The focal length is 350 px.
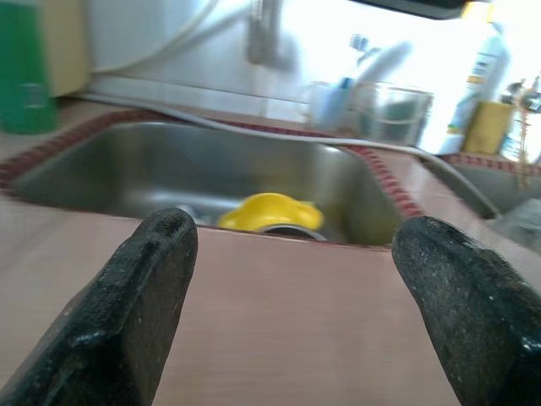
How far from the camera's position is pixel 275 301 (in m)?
0.209

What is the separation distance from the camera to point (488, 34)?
498mm

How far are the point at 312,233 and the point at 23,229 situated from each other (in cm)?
31.4

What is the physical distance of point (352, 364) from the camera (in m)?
0.176

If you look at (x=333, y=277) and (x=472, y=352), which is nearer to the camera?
(x=472, y=352)

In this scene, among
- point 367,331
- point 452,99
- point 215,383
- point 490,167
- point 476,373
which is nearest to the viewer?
point 476,373

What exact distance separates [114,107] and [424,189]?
0.488m

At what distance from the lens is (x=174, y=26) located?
57.6 cm

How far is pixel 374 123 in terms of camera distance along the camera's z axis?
540mm

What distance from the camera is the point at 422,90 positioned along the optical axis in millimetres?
586

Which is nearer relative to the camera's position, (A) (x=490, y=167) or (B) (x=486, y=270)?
(B) (x=486, y=270)

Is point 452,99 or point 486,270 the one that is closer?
point 486,270

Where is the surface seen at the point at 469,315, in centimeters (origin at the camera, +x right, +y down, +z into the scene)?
(4.0, 2.4, 6.9)

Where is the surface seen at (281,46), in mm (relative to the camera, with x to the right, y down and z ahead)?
(16, -269, 593)

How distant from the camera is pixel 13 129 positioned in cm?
39.2

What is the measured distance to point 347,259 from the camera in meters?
0.259

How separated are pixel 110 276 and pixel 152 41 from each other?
0.621 m

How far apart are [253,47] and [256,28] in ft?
0.091

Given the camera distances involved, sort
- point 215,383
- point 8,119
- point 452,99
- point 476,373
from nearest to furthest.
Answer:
1. point 476,373
2. point 215,383
3. point 8,119
4. point 452,99

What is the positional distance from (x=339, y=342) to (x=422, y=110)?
1.523ft

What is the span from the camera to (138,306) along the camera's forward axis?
62 mm

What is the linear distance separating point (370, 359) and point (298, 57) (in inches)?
21.27

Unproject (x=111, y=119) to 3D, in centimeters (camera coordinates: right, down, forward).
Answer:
(-24.5, -12.3, 51.4)
